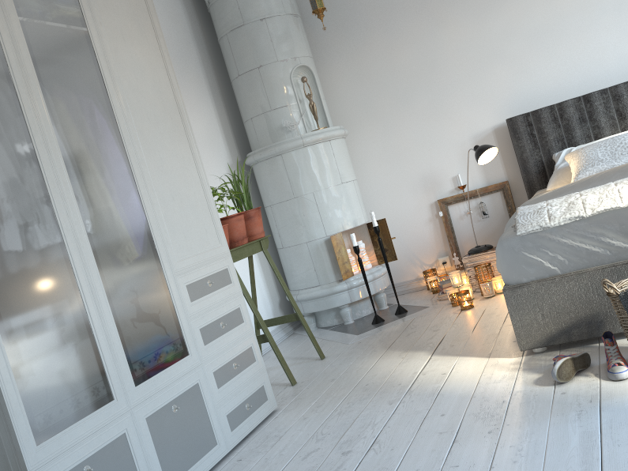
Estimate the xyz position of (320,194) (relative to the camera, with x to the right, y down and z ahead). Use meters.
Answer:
(0.04, -0.28, 4.79)

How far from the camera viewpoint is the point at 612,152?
3.97 m

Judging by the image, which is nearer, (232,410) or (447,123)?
(232,410)

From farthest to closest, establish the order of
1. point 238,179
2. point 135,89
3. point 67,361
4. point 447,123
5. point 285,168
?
point 447,123, point 285,168, point 238,179, point 67,361, point 135,89

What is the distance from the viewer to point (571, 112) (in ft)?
15.2

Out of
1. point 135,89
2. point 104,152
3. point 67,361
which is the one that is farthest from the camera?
point 104,152

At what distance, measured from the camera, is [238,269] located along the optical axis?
15.7 ft

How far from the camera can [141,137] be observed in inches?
113

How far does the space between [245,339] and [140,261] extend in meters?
0.72

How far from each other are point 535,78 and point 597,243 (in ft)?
7.78

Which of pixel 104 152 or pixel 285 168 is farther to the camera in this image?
pixel 285 168

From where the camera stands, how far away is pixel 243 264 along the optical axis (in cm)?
487

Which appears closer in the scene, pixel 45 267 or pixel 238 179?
pixel 45 267

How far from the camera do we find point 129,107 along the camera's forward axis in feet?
9.36

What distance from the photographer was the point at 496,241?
5110 millimetres

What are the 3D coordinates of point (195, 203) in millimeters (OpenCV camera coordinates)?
(-529, -143, 3130)

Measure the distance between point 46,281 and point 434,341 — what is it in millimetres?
1974

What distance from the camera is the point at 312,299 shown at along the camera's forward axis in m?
4.85

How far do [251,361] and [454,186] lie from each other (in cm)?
252

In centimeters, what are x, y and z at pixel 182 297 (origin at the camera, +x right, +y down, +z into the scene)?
(-54, 25, 286)

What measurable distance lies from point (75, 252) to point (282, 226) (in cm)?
260

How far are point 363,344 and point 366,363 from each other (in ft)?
1.51

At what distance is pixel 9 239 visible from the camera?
10.7 feet
